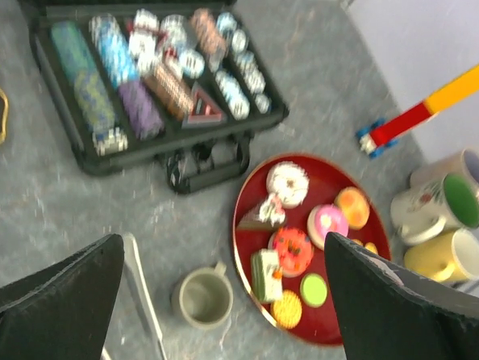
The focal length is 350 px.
Question: Looking at this image, would you say the white donut at column 285, row 181 sits more than 50 cm from the gripper's fingertips in a direct line?
Answer: no

Question: To back the gripper away from the pink donut at column 326, row 221 along the image's horizontal axis, should it move left or right?
Answer: left

